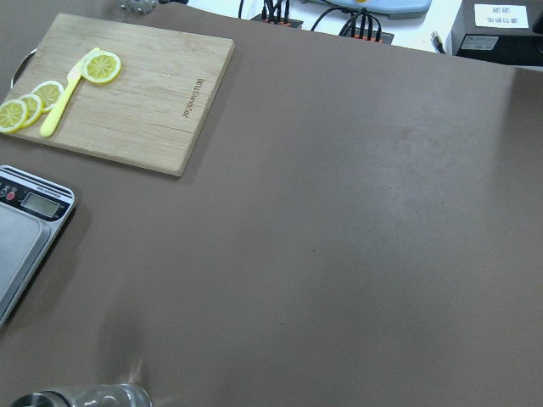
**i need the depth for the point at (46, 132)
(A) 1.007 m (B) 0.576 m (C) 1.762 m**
(B)

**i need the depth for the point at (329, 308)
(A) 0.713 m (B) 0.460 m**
(B)

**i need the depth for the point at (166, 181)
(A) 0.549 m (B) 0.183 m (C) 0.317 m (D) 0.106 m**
(A)

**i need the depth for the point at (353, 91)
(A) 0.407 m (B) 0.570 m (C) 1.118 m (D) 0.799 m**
(B)

